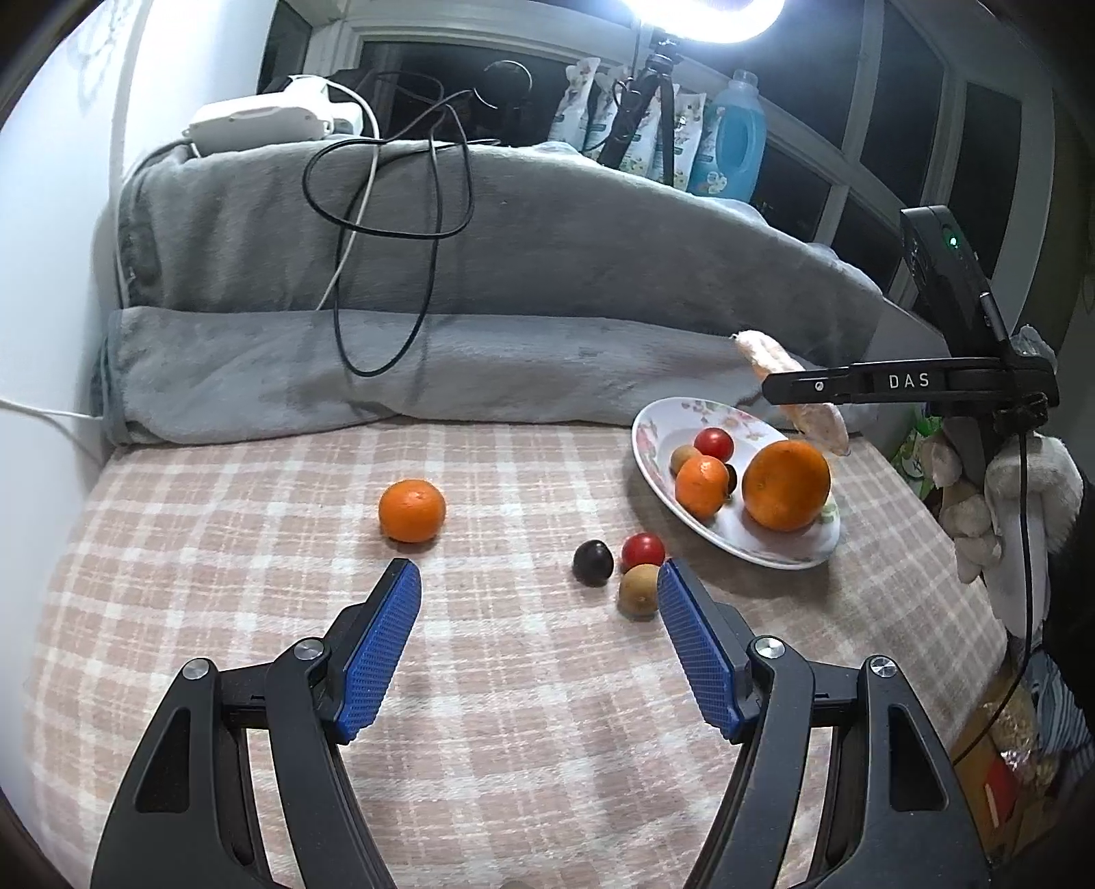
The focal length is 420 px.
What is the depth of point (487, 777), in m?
0.132
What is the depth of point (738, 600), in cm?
22.9
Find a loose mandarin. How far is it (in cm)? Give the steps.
Pixel: (413, 511)
Edge pixels: (412, 479), (412, 544)
Span in pixels = 544 - 479 = 65 px
Physical span ≈ 3.5 cm
Depth = focal length · physical span / span in pixels = 420 · 3.5 / 65 = 22.6 cm
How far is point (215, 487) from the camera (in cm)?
21.1
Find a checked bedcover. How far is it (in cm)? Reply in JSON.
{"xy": [204, 547], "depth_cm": 17.9}
